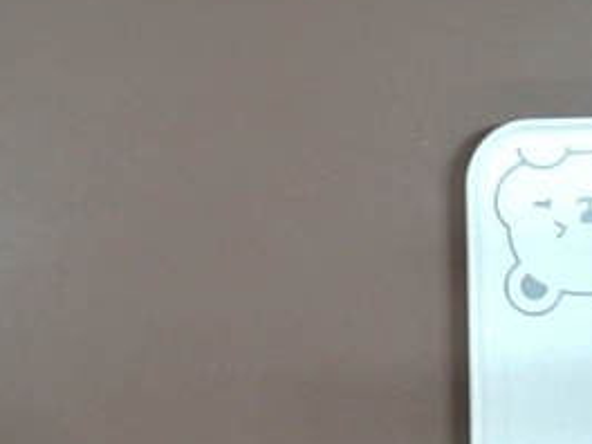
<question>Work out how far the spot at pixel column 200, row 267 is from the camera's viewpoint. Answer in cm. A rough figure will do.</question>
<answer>About 46 centimetres.</answer>
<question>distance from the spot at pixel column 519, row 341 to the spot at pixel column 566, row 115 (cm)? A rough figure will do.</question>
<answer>About 12 centimetres.</answer>
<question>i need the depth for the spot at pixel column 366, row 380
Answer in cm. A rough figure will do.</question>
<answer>About 47 centimetres.</answer>
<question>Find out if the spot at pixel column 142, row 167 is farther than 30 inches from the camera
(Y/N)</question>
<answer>N.</answer>
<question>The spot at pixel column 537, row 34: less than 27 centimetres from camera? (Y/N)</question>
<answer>N.</answer>
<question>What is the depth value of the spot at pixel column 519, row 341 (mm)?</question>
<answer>About 475 millimetres.</answer>
